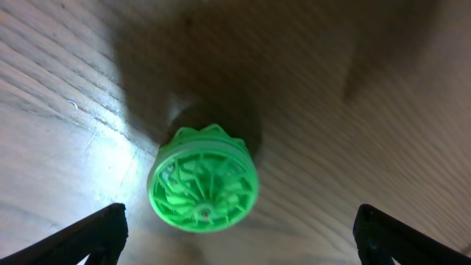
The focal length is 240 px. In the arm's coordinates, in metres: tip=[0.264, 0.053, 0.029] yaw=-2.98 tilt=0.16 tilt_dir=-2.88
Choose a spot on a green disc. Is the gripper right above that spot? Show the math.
Green disc: at (203, 179)
Spot straight below the gripper: (229, 192)
Error right in the picture ≈ -0.011 m
Error up in the picture ≈ 0.008 m
Picture right, in the arm's axes = (cos(yaw), sin(yaw)) = (cos(-2.98), sin(-2.98)) = (-0.987, -0.161)
Picture up, in the arm's axes = (-sin(yaw), cos(yaw)) = (0.161, -0.987)
Move = error right · picture right + error up · picture up = -0.011 · (-0.987, -0.161) + 0.008 · (0.161, -0.987) = (0.012, -0.006) m
Target = tip + move = (0.264, 0.053) + (0.012, -0.006) = (0.276, 0.047) m
Distance to move = √(0.012² + (-0.006)²) = 0.013 m
Lined up (within 0.02 m)? 0.013 < 0.02, so yes
